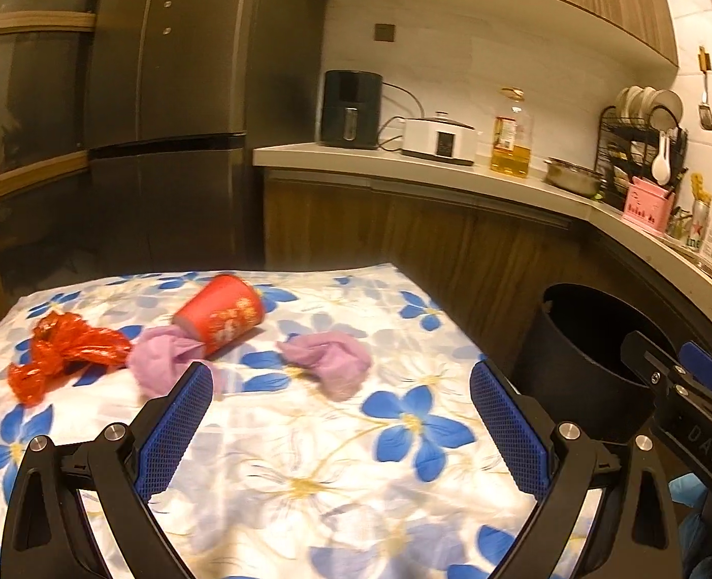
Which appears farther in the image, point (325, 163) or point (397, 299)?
point (325, 163)

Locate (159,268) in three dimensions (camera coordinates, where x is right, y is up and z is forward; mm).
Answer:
(-656, 68, 905)

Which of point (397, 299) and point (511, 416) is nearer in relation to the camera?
point (511, 416)

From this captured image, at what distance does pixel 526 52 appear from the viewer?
0.921 meters

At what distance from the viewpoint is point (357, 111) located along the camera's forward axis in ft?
3.214

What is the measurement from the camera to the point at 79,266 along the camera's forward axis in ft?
3.146

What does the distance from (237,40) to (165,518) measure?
0.890 metres

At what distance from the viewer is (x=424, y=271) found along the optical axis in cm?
89.3

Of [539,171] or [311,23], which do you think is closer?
[311,23]

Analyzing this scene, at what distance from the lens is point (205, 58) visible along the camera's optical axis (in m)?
0.576

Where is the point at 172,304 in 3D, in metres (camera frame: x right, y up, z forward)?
(-0.236, -0.021, 0.357)

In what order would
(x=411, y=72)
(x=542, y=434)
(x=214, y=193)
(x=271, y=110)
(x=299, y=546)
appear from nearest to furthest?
1. (x=542, y=434)
2. (x=299, y=546)
3. (x=214, y=193)
4. (x=271, y=110)
5. (x=411, y=72)

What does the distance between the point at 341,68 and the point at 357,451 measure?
55.05 inches

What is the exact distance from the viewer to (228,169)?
0.718 m

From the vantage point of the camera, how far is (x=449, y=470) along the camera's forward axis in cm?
20.8

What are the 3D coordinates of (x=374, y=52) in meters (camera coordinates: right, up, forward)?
(0.093, 1.005, 1.058)

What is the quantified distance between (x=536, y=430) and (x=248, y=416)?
0.224 metres

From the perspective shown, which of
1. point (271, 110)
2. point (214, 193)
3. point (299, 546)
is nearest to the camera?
point (299, 546)

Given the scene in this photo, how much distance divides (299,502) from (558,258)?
0.919 metres

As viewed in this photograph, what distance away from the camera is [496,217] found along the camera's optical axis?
2.574ft

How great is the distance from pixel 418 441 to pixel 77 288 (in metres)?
0.552

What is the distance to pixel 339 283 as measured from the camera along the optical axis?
0.513m

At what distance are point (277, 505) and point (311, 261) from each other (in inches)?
32.10
